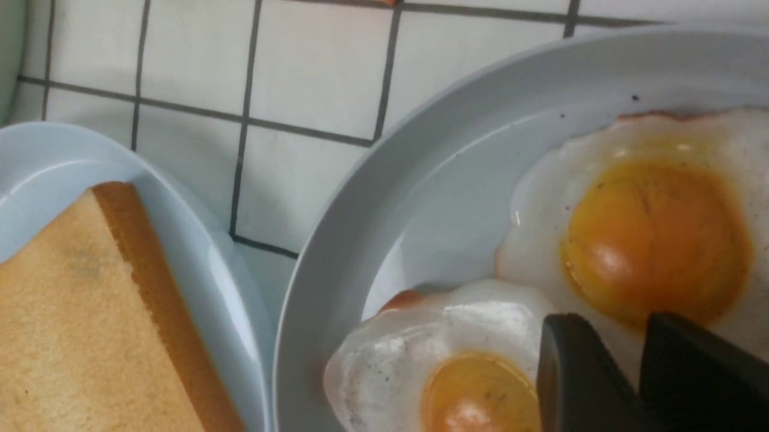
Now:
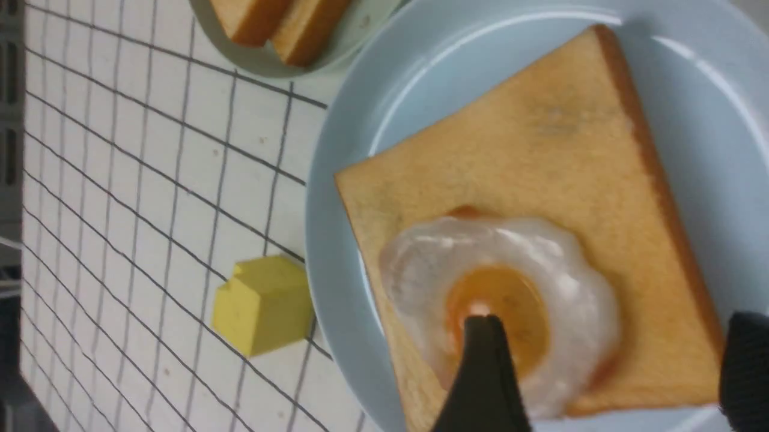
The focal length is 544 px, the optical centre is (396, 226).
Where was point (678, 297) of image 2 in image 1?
[186, 410]
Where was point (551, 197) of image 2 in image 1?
[93, 331]
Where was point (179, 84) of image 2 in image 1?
out of view
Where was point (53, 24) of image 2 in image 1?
out of view
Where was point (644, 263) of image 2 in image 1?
[161, 383]
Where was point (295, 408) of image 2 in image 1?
out of view
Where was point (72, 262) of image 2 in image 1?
out of view
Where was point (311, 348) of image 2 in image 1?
out of view
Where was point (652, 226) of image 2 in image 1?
[161, 352]
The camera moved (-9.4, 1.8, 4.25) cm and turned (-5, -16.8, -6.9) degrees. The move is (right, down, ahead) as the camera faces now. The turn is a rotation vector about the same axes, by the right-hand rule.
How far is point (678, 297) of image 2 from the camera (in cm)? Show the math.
Match in image 1: (186, 410)
Lens distortion: small
Without the rotation = (186, 410) rotated by (5, 16.8, 6.9) degrees = (342, 333)
Shift in x = 342 - 678 = -336 px
Pixels from centre = 342 - 396 = -54 px
Depth = (focal length × move right - pixels from centre × move ahead) / shift = (544 × (-9.4) - (-54) × 4.25) / (-336) = (-5113.6 - (-229.5)) / (-336) = -4884.1 / (-336) = 14.5 cm
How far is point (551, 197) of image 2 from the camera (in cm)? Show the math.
Match in image 1: (93, 331)
Lens distortion: small
Without the rotation = (93, 331) rotated by (5, 16.8, 6.9) degrees = (273, 250)
Shift in x = 273 - 551 = -278 px
Pixels from centre = 273 - 396 = -123 px
Depth = (focal length × move right - pixels from centre × move ahead) / shift = (544 × (-9.4) - (-123) × 4.25) / (-278) = (-5113.6 - (-522.75)) / (-278) = -4590.85 / (-278) = 16.5 cm
